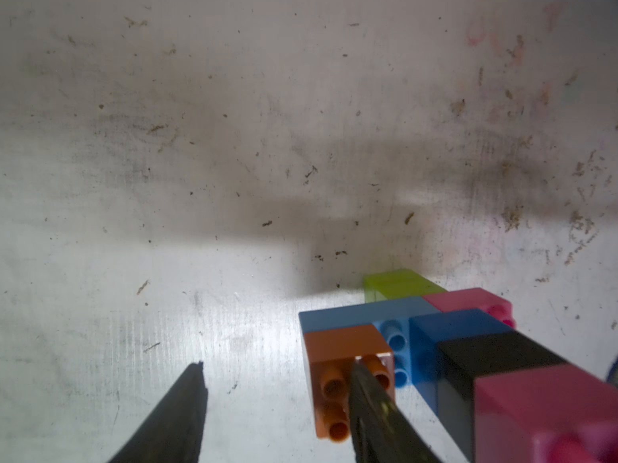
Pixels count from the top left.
> From the camera, which is not to the right of the other, the orange brick at (336,348) or the short blue brick at (444,326)?
the orange brick
> To grab the short blue brick at (444,326), should the gripper head right or left in the camera's view?
right
